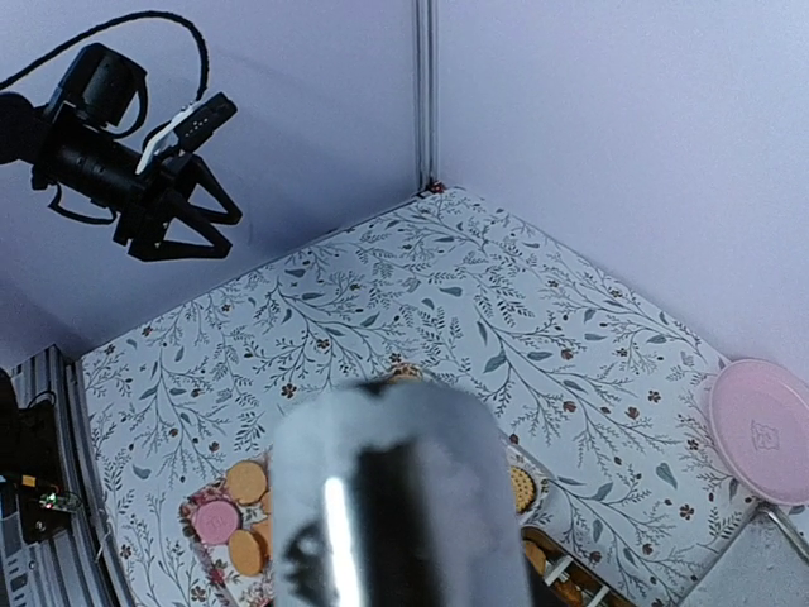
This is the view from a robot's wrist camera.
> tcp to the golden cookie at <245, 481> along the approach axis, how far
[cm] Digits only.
19.2
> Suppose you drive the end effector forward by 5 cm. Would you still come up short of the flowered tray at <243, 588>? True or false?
true
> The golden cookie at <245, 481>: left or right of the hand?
left
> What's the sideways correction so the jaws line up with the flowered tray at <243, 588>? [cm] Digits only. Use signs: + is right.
-14.0
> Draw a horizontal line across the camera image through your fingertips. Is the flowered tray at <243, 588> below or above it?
below
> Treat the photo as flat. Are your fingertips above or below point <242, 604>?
above
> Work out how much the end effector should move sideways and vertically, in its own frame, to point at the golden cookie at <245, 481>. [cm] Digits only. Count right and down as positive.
-14.9, 21.5
